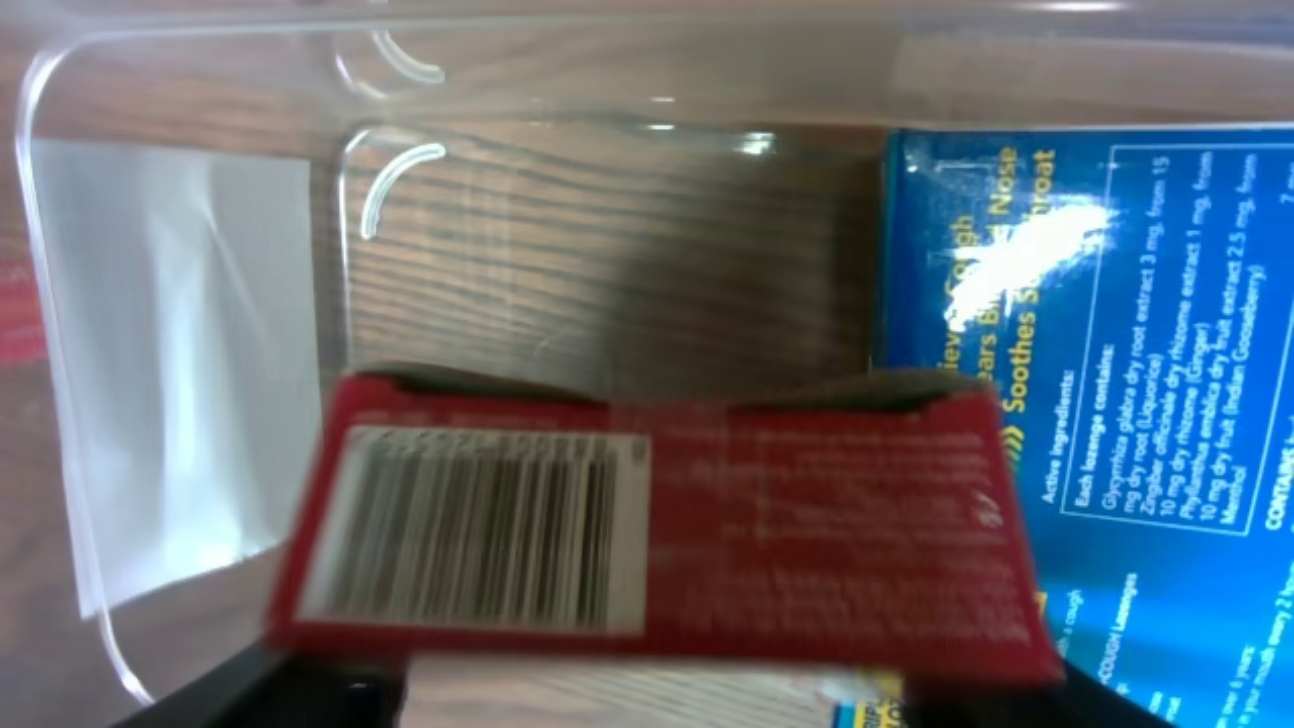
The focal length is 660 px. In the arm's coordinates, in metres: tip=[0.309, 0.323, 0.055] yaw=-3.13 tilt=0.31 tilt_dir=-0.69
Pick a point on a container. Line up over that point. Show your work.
Container: pixel (577, 205)
Spot straight below the gripper: (707, 448)
Offset right in the image ≈ -0.031 m
Offset up in the image ≈ 0.056 m
Image right, in the arm's axes = (cos(yaw), sin(yaw)) = (cos(-3.13), sin(-3.13)) = (-1.000, -0.012)
Image up, in the arm's axes = (-sin(yaw), cos(yaw)) = (0.012, -1.000)
Move = offset right × image right + offset up × image up = -0.031 × (-1.000, -0.012) + 0.056 × (0.012, -1.000) = (0.032, -0.056) m
Target = tip + move = (0.309, 0.323) + (0.032, -0.056) = (0.341, 0.267) m
Length of the move = √(0.032² + (-0.056)²) = 0.064 m
Lined up before moving (within 0.02 m)? 0.064 ≥ 0.02, so no
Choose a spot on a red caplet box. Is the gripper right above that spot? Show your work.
Red caplet box: pixel (708, 532)
Spot straight below the gripper: (707, 448)
Offset right in the image ≈ 0.013 m
Offset up in the image ≈ 0.026 m (as if seen from straight overhead; perspective puts the point's pixel below the landing spot)
Image right, in the arm's axes = (cos(yaw), sin(yaw)) = (cos(-3.13), sin(-3.13)) = (-1.000, -0.012)
Image up, in the arm's axes = (-sin(yaw), cos(yaw)) = (0.012, -1.000)
Move = offset right × image right + offset up × image up = 0.013 × (-1.000, -0.012) + 0.026 × (0.012, -1.000) = (-0.013, -0.026) m
Target = tip + move = (0.309, 0.323) + (-0.013, -0.026) = (0.296, 0.297) m
Length of the move = √((-0.013)² + (-0.026)²) = 0.029 m
Lined up (within 0.02 m)? 0.029 ≥ 0.02, so no
